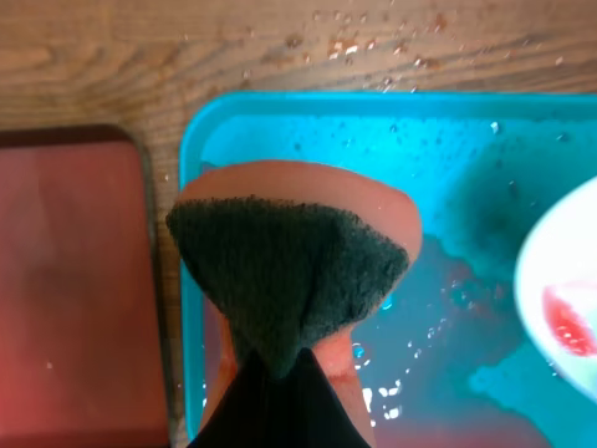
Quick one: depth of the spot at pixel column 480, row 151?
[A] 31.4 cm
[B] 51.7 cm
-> A
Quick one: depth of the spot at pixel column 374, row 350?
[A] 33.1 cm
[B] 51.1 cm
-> A
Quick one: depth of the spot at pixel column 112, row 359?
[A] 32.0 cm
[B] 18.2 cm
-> A
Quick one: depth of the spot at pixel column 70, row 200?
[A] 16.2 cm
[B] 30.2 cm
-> B
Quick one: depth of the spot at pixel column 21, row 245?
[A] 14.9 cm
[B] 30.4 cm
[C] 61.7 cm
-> B
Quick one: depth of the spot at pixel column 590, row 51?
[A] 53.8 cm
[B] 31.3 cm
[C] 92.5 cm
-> B
